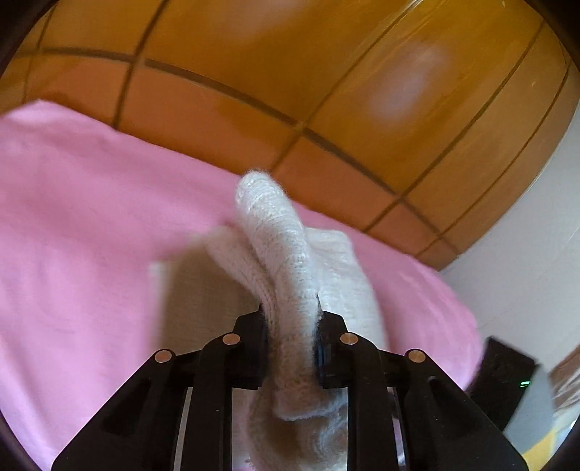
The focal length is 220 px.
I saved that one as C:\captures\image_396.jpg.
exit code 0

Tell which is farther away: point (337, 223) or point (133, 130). point (337, 223)
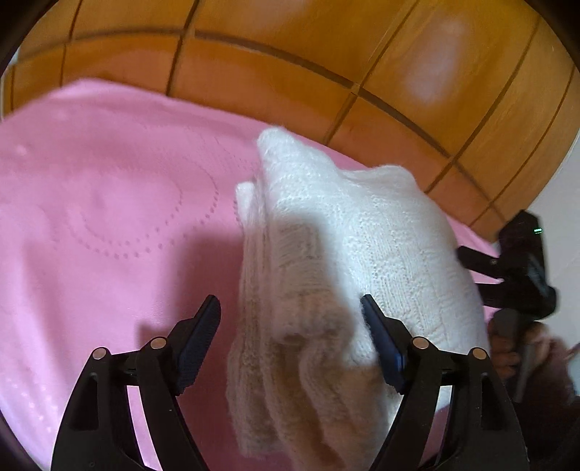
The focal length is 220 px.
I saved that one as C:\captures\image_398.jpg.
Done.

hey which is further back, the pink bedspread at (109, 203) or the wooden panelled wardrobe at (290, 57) the wooden panelled wardrobe
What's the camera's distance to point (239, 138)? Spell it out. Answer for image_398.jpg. thirty-five centimetres
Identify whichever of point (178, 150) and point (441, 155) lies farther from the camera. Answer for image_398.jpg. point (441, 155)
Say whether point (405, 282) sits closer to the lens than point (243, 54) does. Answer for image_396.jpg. no
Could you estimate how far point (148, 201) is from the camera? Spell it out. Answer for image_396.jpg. twenty-nine centimetres
